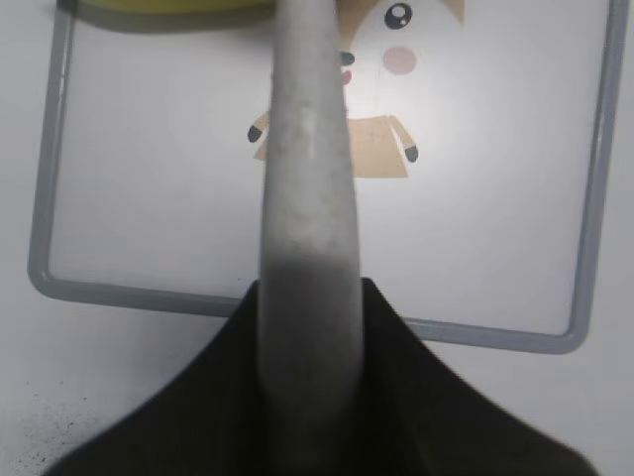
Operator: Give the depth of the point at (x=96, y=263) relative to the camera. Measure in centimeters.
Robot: 19.5 centimeters
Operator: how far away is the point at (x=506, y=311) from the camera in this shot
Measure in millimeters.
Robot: 193 millimeters
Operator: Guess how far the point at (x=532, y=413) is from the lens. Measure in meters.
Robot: 0.199 meters
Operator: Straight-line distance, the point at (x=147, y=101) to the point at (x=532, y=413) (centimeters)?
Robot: 19.9 centimeters
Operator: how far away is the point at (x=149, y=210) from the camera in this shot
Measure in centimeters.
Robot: 19.4 centimeters
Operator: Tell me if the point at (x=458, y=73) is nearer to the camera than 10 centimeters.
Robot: nope
